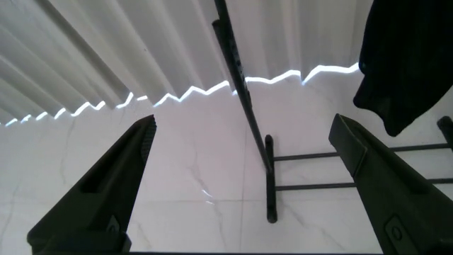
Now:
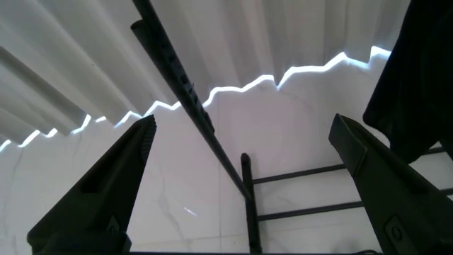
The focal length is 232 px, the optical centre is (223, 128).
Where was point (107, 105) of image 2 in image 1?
[150, 86]
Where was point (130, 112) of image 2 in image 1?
[168, 95]
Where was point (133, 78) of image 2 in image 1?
[177, 63]
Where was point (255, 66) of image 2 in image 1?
[284, 61]
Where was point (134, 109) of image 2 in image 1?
[172, 92]
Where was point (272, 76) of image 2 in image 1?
[299, 72]
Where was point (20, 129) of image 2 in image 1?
[74, 99]
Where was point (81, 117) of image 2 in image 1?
[125, 94]
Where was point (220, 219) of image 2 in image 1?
[243, 187]
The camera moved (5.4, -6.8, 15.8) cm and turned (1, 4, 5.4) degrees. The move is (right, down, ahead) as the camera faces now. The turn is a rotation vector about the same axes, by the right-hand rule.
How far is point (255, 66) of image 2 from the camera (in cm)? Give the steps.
In image 1: (284, 61)
Lens distortion: small
Corrected for the turn = (284, 61) rotated by (-1, -4, -5.4) degrees = (261, 62)
Parallax in x = 261 − 255 = 6 px, too small to triangulate
Depth ≈ 106.9 cm
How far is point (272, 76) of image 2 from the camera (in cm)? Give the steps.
In image 1: (299, 72)
Lens distortion: small
Corrected for the turn = (299, 72) rotated by (-1, -4, -5.4) degrees = (276, 71)
Parallax in y = 71 − 76 = -5 px, too small to triangulate
Depth ≈ 111.6 cm
